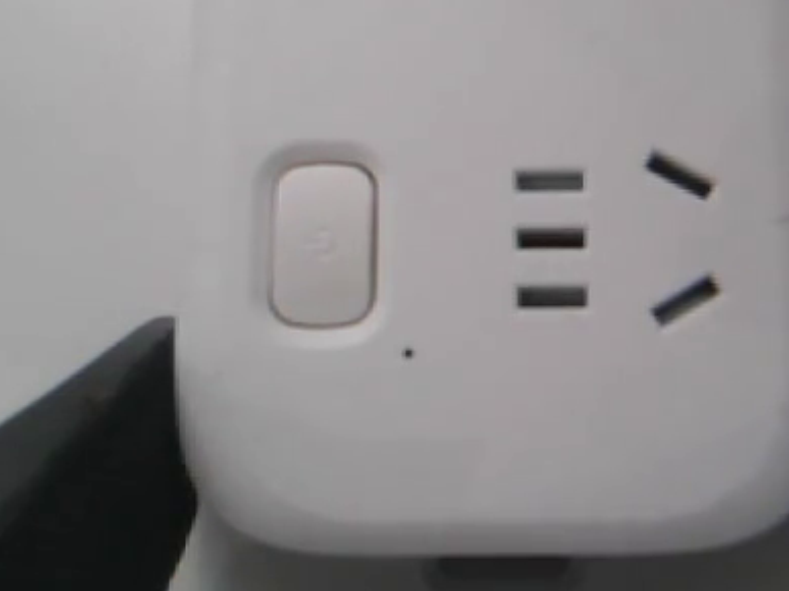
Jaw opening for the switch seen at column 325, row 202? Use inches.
0.4
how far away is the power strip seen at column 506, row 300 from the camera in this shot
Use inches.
4.2
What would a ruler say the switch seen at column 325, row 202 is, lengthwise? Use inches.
0.7
